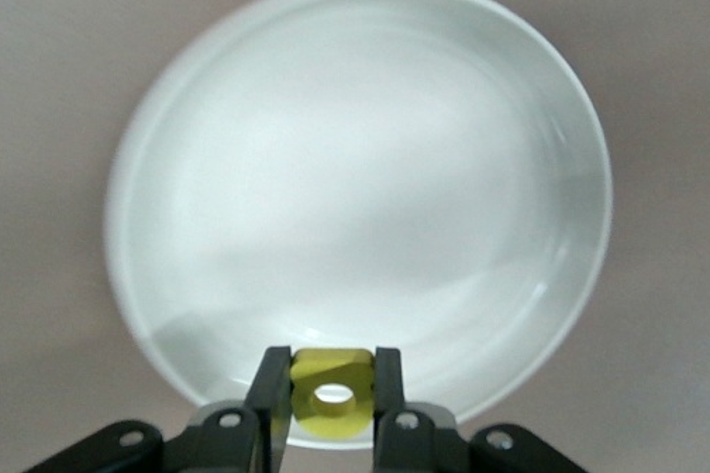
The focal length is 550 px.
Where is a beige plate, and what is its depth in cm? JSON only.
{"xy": [200, 113], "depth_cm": 19.6}
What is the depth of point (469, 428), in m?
0.285
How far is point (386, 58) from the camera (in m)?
0.210
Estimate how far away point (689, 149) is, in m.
0.257
